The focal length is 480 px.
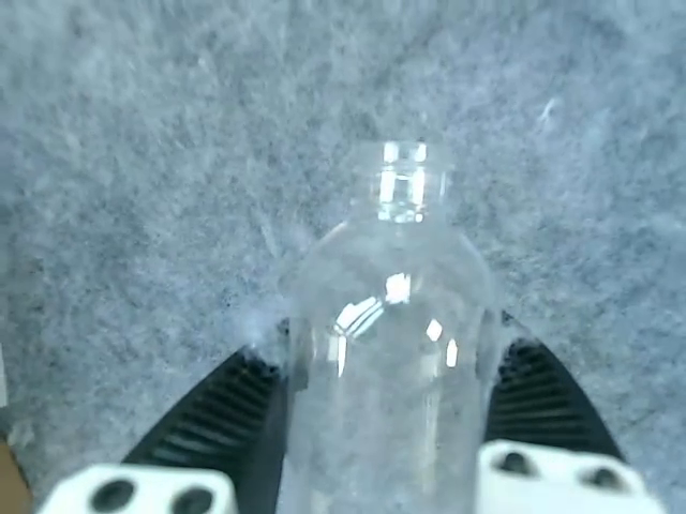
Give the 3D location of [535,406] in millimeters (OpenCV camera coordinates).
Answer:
(37, 29, 92)

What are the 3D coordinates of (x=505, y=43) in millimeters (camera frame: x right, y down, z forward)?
(38, -50, 115)

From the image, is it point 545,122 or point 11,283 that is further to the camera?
point 11,283

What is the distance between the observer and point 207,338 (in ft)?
0.494

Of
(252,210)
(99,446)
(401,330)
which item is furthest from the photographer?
(99,446)

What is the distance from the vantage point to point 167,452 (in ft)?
0.273

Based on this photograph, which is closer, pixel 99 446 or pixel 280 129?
pixel 280 129

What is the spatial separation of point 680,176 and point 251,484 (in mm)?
126

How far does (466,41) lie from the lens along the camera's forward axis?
115 millimetres

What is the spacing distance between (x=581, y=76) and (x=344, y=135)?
5.9 cm

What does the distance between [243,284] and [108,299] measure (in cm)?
4.1

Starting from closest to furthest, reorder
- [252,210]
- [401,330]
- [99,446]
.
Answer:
[401,330] < [252,210] < [99,446]

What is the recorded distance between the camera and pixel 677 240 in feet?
0.432

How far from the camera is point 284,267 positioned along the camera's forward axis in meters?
0.140

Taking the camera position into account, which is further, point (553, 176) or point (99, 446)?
point (99, 446)

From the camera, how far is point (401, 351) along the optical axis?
11.4cm

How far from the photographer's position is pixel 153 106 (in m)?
0.124

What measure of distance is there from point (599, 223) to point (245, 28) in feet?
0.342

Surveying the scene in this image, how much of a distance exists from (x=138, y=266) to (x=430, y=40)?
0.100 metres

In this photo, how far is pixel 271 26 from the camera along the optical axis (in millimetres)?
115

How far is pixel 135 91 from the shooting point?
0.402 feet

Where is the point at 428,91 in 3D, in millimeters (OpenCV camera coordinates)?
(21, -41, 120)

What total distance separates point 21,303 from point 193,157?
73 mm
